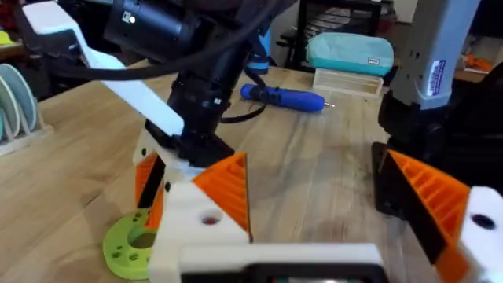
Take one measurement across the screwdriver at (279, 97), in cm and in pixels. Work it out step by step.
Actual span ~ 24.4 cm
Opposite edges: (240, 92), (334, 105)
Span in pixels = sqrt((334 - 240)**2 + (105 - 92)**2) = 95 px
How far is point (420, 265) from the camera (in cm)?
35.2
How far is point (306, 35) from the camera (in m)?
1.80
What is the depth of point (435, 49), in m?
0.33
